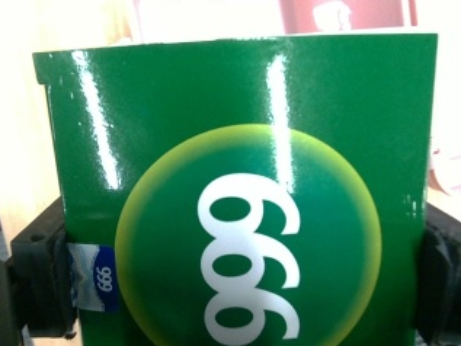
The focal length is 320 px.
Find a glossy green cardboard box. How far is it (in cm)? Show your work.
Position in the image: (242, 144)
Edge pixels: (61, 190), (423, 190)
Apparent size = 423 - 61 = 362 px
True size ≈ 7.7 cm
Depth = focal length * true size / apparent size = 320 * 7.7 / 362 = 6.8 cm
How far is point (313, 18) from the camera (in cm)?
27.9
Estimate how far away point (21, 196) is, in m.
0.289
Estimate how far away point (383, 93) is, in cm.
6.1
